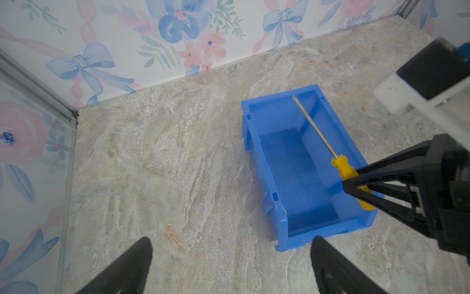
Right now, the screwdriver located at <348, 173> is 183 millimeters from the gripper tips.
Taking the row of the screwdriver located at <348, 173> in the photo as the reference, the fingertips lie below it.
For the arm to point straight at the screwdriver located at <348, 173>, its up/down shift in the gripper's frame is 27 millimeters down.
